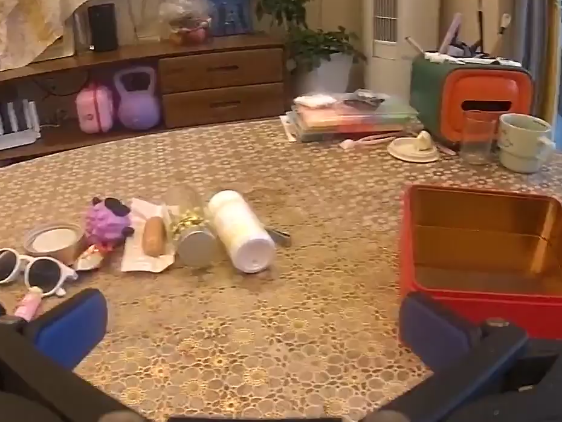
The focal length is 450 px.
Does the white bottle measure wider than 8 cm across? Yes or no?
no
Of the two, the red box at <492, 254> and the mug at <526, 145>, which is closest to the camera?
the red box
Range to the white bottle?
~43.4 cm
